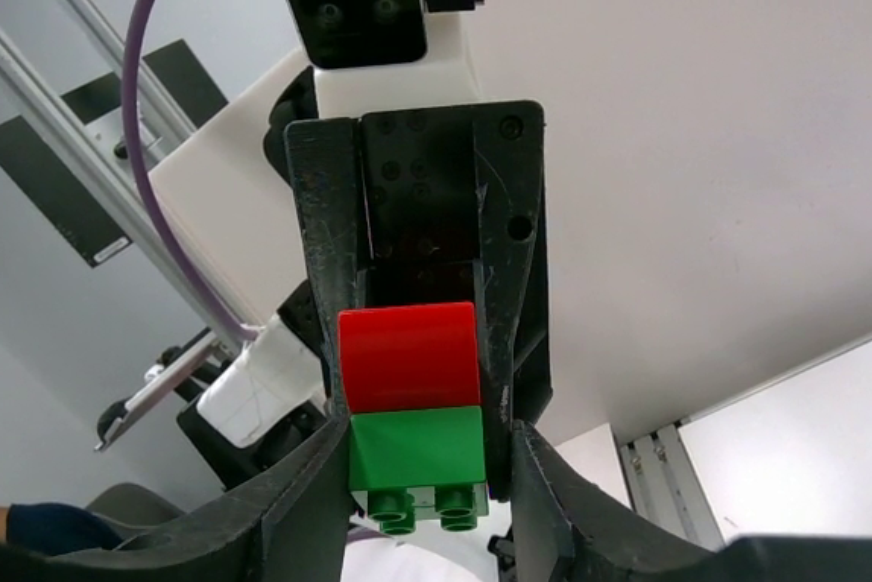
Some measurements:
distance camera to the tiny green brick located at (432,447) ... 14.0 cm.
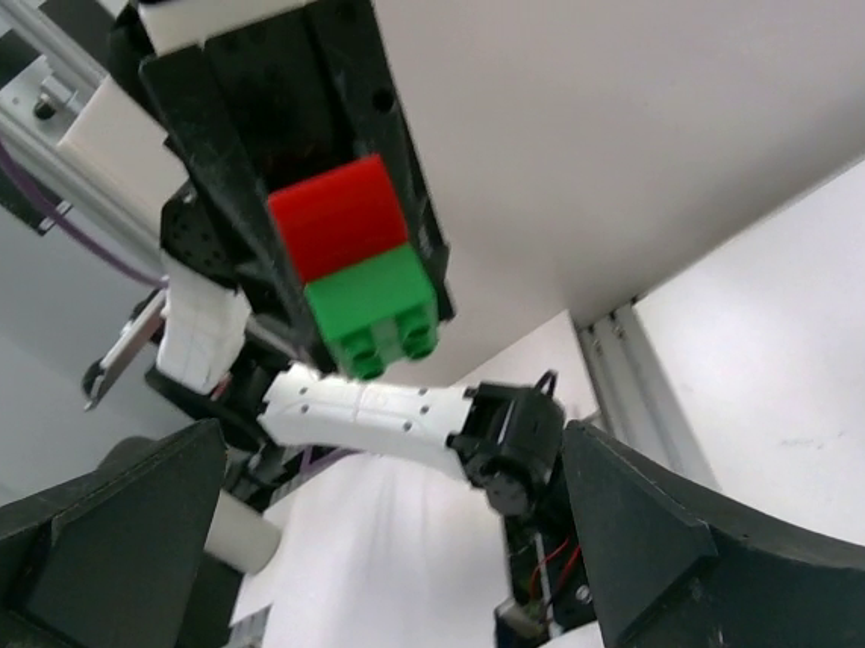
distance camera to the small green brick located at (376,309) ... 15.8 cm.
